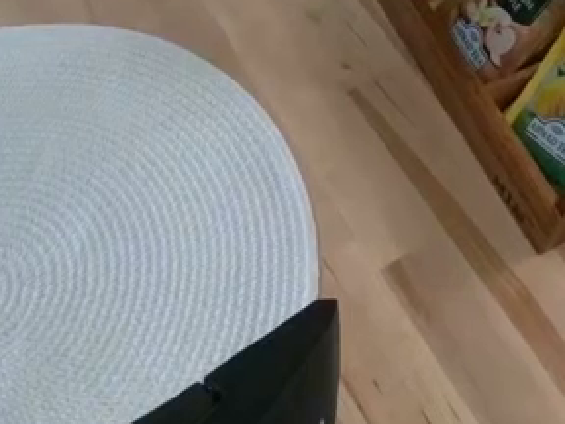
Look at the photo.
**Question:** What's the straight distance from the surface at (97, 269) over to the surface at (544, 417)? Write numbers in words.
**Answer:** two hundred forty-seven millimetres

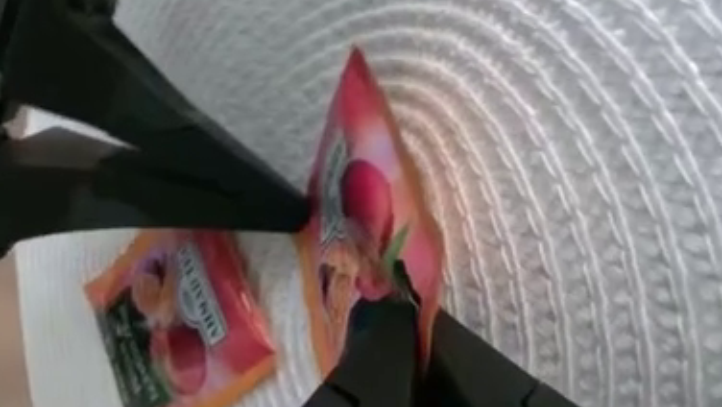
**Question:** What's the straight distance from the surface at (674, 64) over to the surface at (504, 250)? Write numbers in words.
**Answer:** forty-nine millimetres

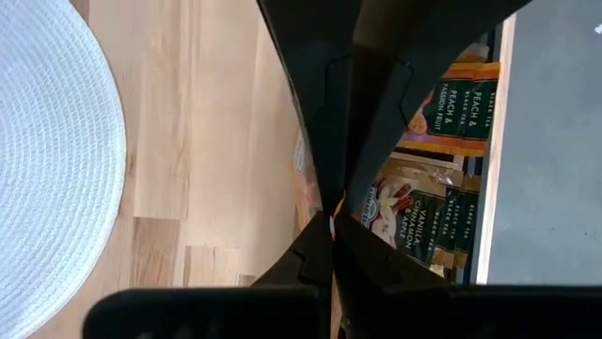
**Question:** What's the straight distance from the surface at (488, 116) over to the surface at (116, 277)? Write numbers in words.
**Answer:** three hundred fourteen millimetres

